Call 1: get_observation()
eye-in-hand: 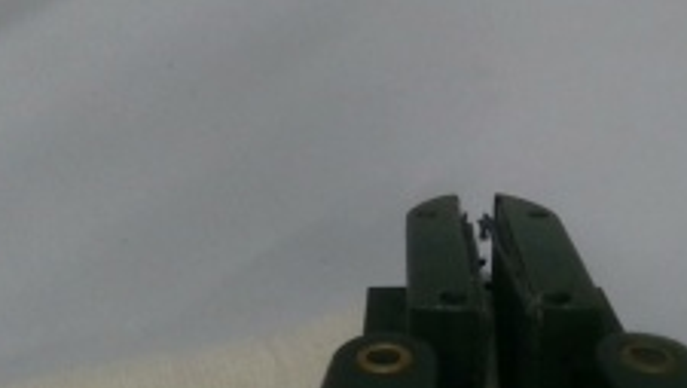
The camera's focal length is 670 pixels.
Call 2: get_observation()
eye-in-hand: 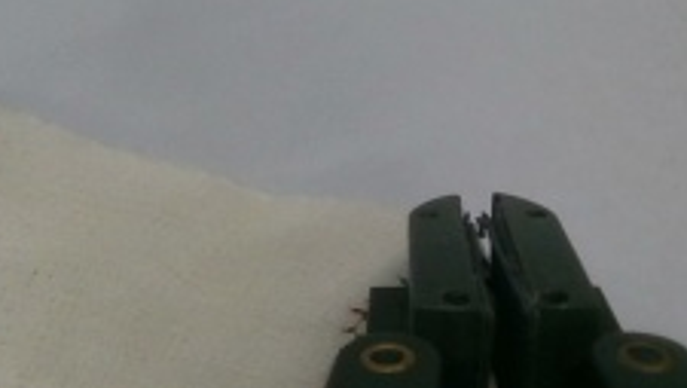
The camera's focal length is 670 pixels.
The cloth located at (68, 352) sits 5.4 in from the camera.
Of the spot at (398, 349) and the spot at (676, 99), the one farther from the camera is the spot at (676, 99).
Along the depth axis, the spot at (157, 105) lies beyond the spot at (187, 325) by 0.8 in.
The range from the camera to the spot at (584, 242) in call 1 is 4.9 in.
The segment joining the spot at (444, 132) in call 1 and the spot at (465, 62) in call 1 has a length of 0.7 in.
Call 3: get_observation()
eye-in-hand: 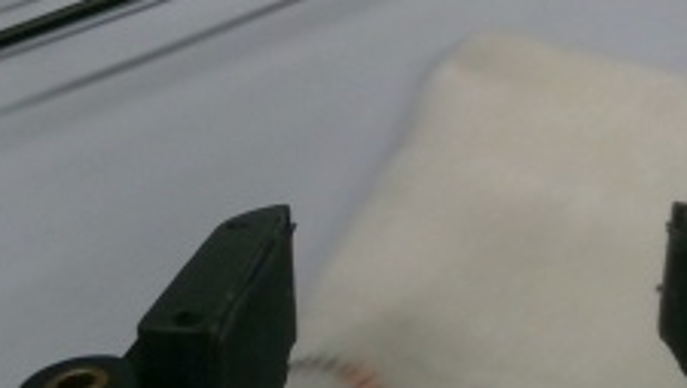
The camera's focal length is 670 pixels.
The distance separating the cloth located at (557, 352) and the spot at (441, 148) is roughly 2.5 in.
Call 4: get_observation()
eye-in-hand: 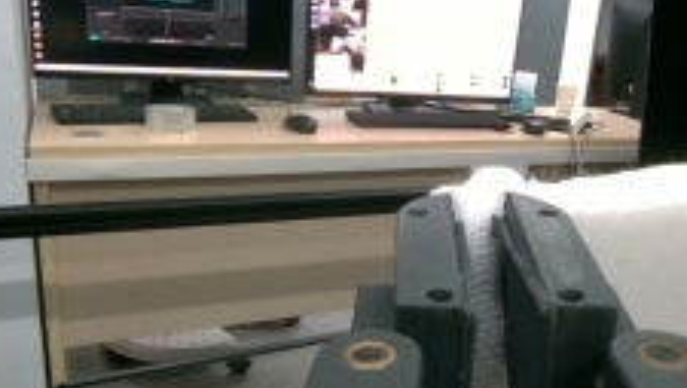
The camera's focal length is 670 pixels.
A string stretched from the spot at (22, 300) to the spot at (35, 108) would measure 17.5 in.
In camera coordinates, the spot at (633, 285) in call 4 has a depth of 4.5 in.
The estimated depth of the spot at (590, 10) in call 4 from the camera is 214.6 in.
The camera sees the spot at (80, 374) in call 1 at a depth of 5.0 in.
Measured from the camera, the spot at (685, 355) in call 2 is 2.7 in away.
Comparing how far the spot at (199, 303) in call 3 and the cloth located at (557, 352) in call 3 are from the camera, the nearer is the spot at (199, 303) in call 3.
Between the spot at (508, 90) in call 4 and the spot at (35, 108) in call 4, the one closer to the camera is the spot at (35, 108) in call 4.
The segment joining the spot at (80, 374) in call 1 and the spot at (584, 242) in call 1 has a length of 3.9 in.
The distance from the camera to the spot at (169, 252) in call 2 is 5.7 in.
